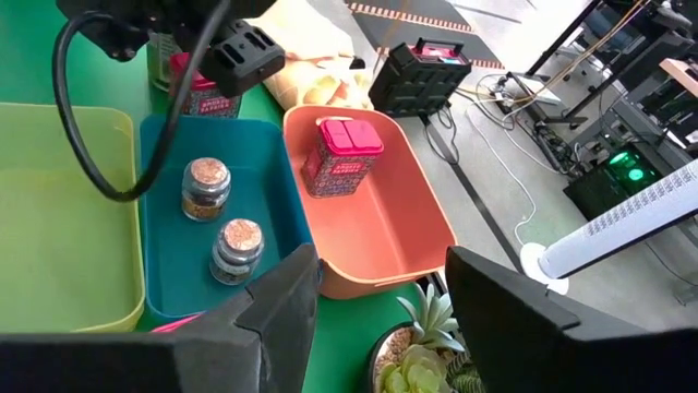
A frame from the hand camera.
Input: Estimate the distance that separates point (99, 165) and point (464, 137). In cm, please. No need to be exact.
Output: 230 cm
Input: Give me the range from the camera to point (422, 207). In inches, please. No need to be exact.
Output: 15 in
